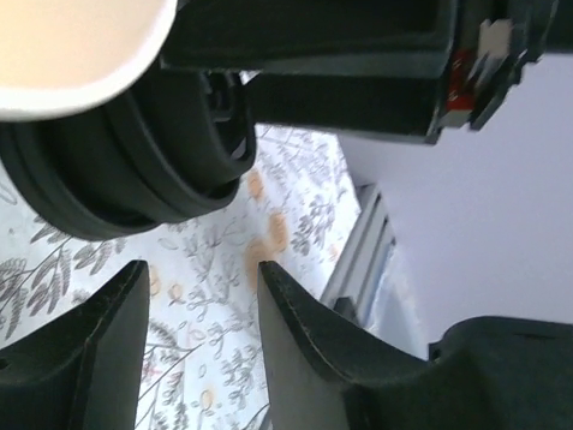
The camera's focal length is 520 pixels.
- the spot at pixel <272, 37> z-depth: 13.8 centimeters
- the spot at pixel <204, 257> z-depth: 27.2 centimeters
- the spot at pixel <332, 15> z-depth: 13.5 centimeters
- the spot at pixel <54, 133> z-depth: 17.1 centimeters
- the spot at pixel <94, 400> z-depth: 7.4 centimeters
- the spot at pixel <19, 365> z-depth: 6.8 centimeters
